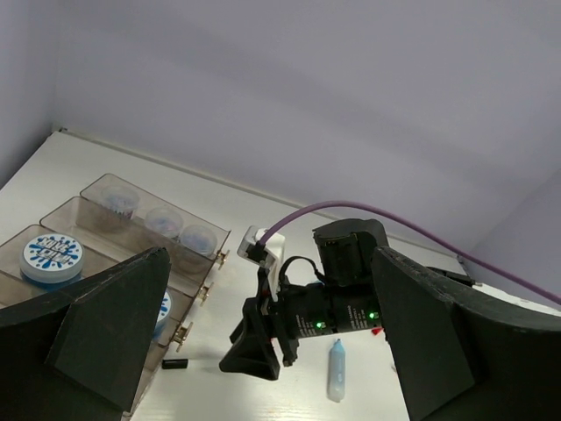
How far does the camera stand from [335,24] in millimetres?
646

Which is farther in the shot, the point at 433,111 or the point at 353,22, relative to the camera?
the point at 433,111

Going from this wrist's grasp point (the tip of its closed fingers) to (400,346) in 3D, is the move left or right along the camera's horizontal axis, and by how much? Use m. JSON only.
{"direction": "right", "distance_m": 0.046}

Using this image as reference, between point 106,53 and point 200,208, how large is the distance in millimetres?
338

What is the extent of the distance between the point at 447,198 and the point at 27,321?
1014 millimetres

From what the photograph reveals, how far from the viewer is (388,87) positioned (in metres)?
0.73

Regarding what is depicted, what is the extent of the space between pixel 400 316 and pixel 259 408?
0.40 metres

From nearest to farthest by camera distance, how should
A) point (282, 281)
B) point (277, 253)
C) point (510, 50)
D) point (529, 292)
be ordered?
1. point (277, 253)
2. point (282, 281)
3. point (510, 50)
4. point (529, 292)

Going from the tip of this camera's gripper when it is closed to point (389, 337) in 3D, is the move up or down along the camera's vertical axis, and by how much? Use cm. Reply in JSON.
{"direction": "down", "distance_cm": 3.0}

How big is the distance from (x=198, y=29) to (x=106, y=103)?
245 mm

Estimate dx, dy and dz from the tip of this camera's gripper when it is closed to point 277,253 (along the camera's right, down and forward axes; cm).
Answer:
(0.0, 2.4, 21.8)

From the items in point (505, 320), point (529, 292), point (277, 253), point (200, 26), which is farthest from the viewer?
point (529, 292)

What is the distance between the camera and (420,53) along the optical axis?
27.30 inches

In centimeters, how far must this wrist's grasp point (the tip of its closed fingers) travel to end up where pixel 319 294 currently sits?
23.5

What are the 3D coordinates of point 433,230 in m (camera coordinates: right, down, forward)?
(0.448, 0.044, 1.018)

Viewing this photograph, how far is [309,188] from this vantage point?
87.8 cm

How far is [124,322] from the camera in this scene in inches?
4.33

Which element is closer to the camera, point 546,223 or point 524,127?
point 524,127

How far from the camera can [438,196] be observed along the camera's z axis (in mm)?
935

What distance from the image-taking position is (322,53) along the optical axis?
0.68 meters

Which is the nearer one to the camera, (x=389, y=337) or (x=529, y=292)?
(x=389, y=337)

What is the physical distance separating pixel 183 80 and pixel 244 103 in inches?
5.13

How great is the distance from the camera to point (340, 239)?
34.2 cm

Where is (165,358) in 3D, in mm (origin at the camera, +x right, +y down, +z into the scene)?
(-152, 184, 439)

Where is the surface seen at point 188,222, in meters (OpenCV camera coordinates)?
(-0.157, 0.011, 0.568)

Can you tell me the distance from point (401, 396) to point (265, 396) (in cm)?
24.6

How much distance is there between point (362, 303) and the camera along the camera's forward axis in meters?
0.35
